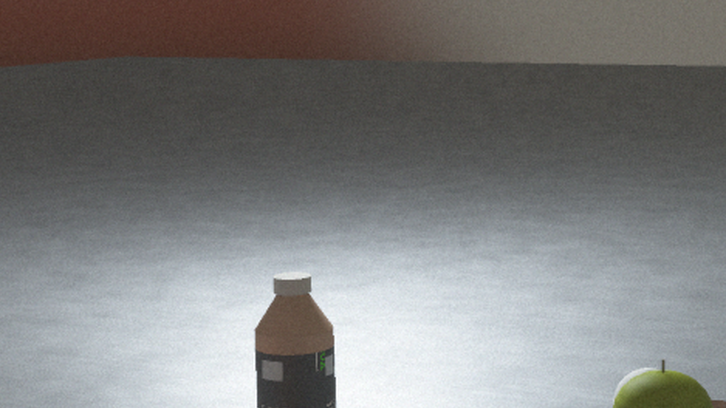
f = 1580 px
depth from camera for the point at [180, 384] Depth: 149 centimetres.
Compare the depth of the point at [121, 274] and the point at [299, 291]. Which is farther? The point at [121, 274] is further.
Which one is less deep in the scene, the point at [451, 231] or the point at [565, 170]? It looks like the point at [451, 231] is nearer.
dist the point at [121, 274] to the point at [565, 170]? Approximately 112 centimetres.
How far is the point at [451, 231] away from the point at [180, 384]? Just about 86 centimetres.
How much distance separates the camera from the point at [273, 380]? Somewhere near 124 centimetres.
